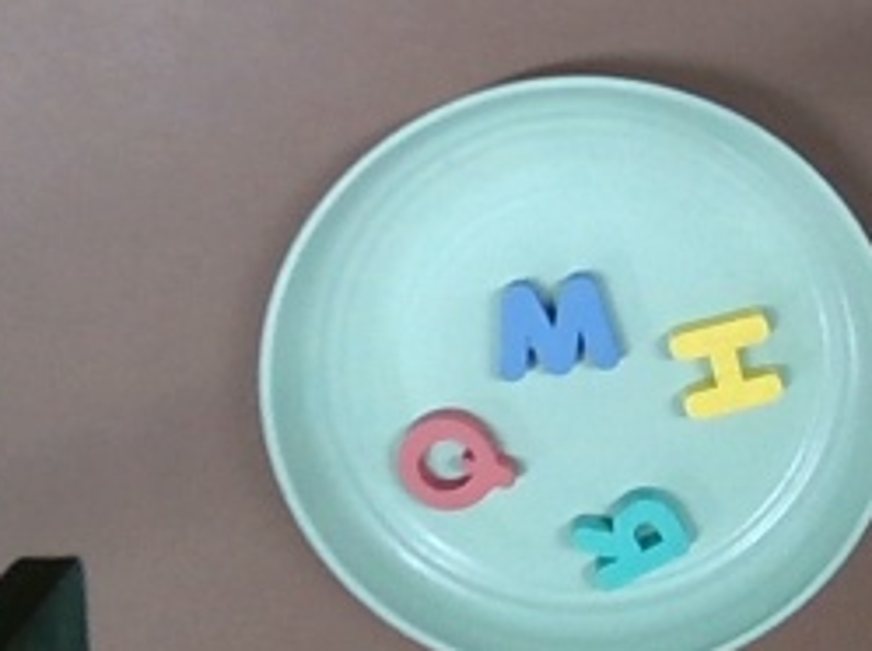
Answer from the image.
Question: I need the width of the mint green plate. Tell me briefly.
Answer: 0.198 m or so.

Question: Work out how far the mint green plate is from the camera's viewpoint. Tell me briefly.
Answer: Approximately 0.427 m.

